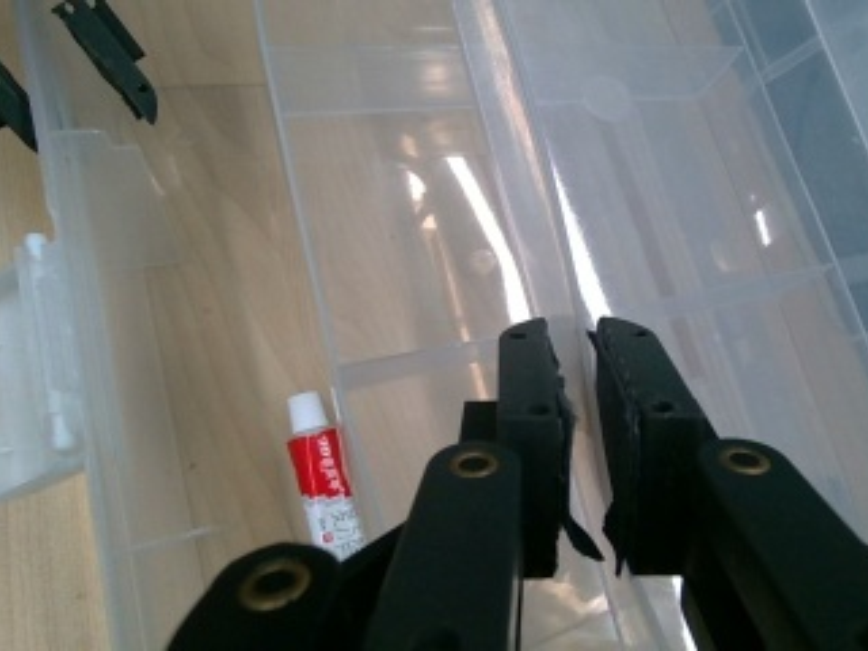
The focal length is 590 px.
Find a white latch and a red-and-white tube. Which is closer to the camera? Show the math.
White latch: at (12, 378), depth ≈ 18.7 cm
Red-and-white tube: at (321, 470), depth ≈ 24.2 cm
Depths: 18.7 < 24.2
Closer to the camera: white latch
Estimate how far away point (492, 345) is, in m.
0.306
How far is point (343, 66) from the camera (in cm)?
32.5
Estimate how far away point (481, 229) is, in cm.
32.3
